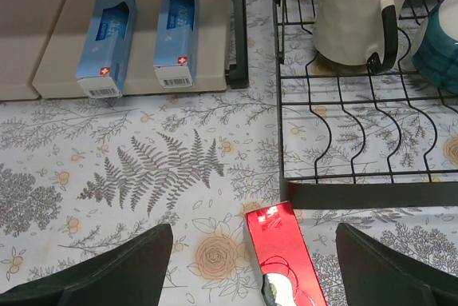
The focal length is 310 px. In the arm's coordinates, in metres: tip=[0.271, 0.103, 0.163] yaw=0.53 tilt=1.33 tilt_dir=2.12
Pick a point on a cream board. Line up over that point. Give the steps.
Cream board: pixel (56, 79)
Where the gripper would land: (262, 275)
Gap right in the picture ≈ -0.243 m
Gap up in the picture ≈ 0.228 m
Picture right, in the arm's axes = (cos(yaw), sin(yaw)) = (cos(0.53), sin(0.53)) = (0.863, 0.506)
Picture up, in the arm's axes = (-sin(yaw), cos(yaw)) = (-0.506, 0.863)
Move = gap right × picture right + gap up × picture up = -0.243 × (0.863, 0.506) + 0.228 × (-0.506, 0.863) = (-0.325, 0.074) m
Goal = tip + move = (0.271, 0.103) + (-0.325, 0.074) = (-0.054, 0.177) m
Length of the move = √((-0.325)² + 0.074²) = 0.333 m
Lined up already (within 0.02 m)? 0.333 ≥ 0.02, so no
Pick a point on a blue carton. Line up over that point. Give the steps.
Blue carton: pixel (105, 55)
Where the gripper would land: (262, 275)
Gap right in the picture ≈ -0.165 m
Gap up in the picture ≈ 0.223 m
Picture right, in the arm's axes = (cos(yaw), sin(yaw)) = (cos(0.53), sin(0.53)) = (0.863, 0.506)
Picture up, in the arm's axes = (-sin(yaw), cos(yaw)) = (-0.506, 0.863)
Move = gap right × picture right + gap up × picture up = -0.165 × (0.863, 0.506) + 0.223 × (-0.506, 0.863) = (-0.255, 0.109) m
Goal = tip + move = (0.271, 0.103) + (-0.255, 0.109) = (0.016, 0.212) m
Length of the move = √((-0.255)² + 0.109²) = 0.277 m
Lined up already (within 0.02 m)? 0.277 ≥ 0.02, so no
